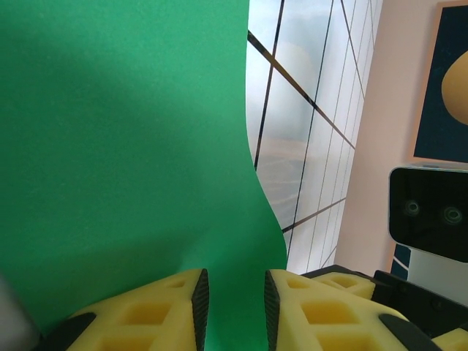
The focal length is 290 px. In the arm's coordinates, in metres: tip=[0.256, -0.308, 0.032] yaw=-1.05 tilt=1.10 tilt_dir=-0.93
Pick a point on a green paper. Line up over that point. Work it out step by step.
Green paper: at (132, 189)
Spot straight below the gripper: (189, 265)
Offset right in the image ≈ -0.019 m
Offset up in the image ≈ 0.036 m
Image right, in the arm's axes = (cos(yaw), sin(yaw)) = (cos(-1.05), sin(-1.05)) = (0.498, -0.867)
Image up, in the arm's axes = (-sin(yaw), cos(yaw)) = (0.867, 0.498)
Move = offset right × image right + offset up × image up = -0.019 × (0.498, -0.867) + 0.036 × (0.867, 0.498) = (0.022, 0.034) m
Target = tip + move = (0.256, -0.308) + (0.022, 0.034) = (0.278, -0.274) m
Length of the move = √(0.022² + 0.034²) = 0.040 m
Lined up before the move (within 0.02 m)? 0.040 ≥ 0.02, so no
